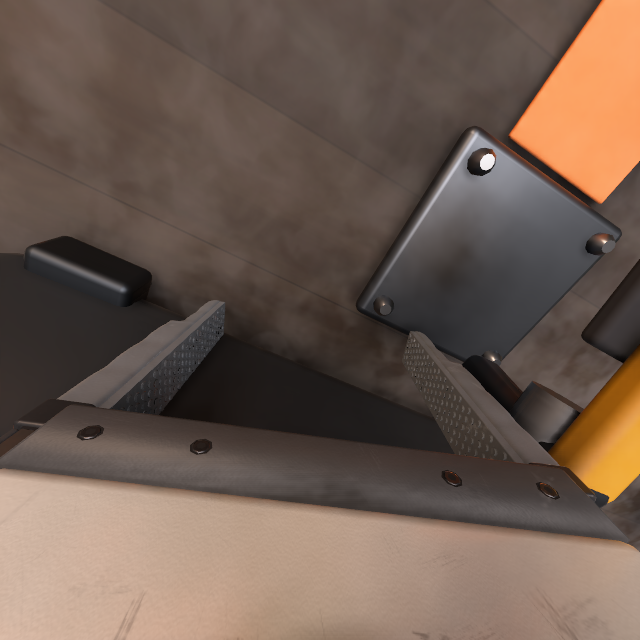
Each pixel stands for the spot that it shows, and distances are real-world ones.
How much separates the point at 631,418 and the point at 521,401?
36 mm

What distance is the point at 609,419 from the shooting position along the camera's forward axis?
99 mm

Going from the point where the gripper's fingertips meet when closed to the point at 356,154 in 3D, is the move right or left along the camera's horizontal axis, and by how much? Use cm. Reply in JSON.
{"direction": "right", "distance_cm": 2.4}

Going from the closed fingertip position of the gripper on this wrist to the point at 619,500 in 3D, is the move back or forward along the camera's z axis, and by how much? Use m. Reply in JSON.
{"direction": "forward", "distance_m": 0.144}

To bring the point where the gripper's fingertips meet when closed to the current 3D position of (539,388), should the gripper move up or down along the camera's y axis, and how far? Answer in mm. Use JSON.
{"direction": "down", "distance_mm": 20}

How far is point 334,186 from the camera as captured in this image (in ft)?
0.616

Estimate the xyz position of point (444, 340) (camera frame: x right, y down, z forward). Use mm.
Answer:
(94, 15, 226)

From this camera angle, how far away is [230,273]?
212 mm

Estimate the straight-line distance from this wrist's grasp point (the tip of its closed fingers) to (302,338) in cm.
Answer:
3.3

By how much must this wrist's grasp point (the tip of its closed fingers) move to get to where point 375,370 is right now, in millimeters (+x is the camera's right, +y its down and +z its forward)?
(50, 34, 47)

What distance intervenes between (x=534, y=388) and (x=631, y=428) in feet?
0.104

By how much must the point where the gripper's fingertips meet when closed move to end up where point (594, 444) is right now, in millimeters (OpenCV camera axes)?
(94, 33, -108)

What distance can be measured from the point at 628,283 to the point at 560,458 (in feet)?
0.211

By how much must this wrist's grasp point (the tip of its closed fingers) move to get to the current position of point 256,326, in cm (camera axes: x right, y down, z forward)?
(-4.7, -0.4, 2.5)

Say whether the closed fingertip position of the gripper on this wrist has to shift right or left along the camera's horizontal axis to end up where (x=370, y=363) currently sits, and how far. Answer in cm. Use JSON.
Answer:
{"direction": "right", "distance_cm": 4.5}

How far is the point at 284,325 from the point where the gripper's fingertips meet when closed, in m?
0.036

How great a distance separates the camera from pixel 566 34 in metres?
0.156

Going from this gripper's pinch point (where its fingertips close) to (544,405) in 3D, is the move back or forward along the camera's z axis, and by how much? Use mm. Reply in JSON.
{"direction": "back", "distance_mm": 89}

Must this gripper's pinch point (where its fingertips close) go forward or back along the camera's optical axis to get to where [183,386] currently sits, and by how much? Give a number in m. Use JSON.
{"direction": "back", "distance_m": 0.049}

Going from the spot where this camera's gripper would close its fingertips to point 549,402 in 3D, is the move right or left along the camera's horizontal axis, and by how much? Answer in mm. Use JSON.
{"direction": "right", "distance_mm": 93}
